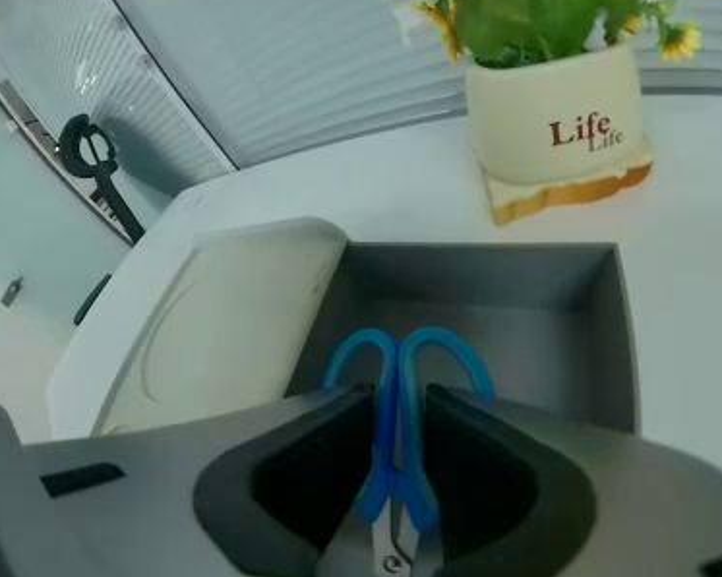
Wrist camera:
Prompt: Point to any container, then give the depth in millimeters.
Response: x=570, y=341, 129 millimeters

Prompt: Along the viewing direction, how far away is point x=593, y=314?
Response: 119 millimeters

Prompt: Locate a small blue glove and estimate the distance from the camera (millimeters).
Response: no small blue glove in this image

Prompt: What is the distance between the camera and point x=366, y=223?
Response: 266 millimeters

